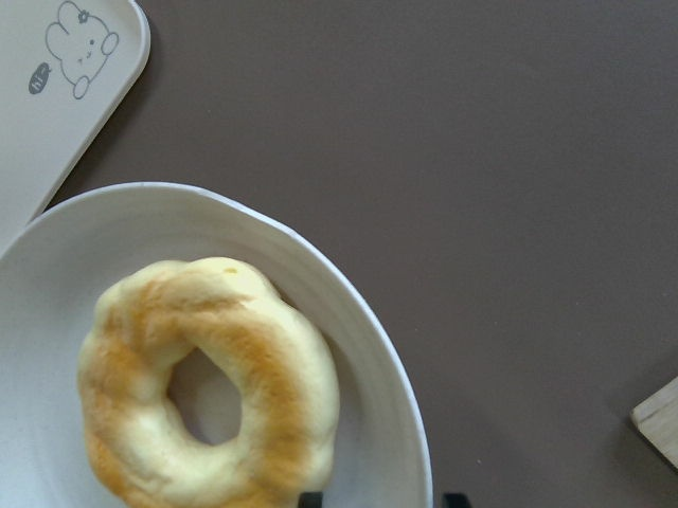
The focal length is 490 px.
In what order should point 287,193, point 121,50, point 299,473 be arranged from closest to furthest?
point 299,473 < point 287,193 < point 121,50

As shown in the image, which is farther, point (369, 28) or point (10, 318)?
point (369, 28)

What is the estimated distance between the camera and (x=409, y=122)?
0.29 meters

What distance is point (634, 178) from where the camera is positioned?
251 mm

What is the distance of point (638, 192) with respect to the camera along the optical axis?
0.25 m

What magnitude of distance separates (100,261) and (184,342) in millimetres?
50

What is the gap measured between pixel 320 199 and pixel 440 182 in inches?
2.98

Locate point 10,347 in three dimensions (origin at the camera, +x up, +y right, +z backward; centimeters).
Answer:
(-3.9, -13.5, -19.9)

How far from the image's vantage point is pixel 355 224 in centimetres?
30.4

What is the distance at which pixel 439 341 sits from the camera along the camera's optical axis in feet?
0.96

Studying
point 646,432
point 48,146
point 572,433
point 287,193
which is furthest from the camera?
point 48,146

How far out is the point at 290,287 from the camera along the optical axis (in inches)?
7.27

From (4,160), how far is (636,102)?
0.45 m

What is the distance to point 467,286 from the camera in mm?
284

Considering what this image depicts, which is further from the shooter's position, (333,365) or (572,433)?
(572,433)

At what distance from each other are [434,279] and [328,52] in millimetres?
153

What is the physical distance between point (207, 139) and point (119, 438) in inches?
8.38

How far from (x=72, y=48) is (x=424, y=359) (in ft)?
1.12

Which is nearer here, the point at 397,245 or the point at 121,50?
the point at 397,245

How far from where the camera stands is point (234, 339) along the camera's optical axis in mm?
158

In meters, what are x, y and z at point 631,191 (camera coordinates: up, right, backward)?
(0.032, 0.150, -0.252)

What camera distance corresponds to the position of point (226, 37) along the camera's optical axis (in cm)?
32.5

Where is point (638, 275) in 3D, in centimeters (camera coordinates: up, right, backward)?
(-1.2, 15.5, -25.4)
